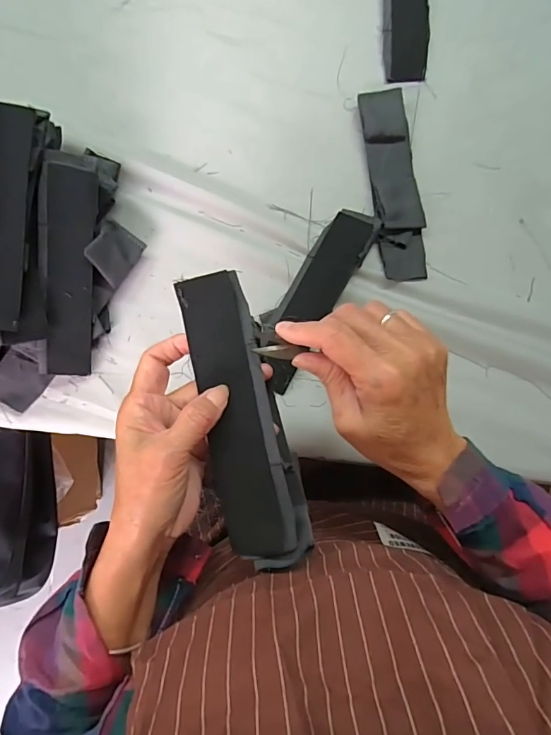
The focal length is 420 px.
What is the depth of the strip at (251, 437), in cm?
27.8
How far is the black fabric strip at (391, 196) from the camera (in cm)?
42.4
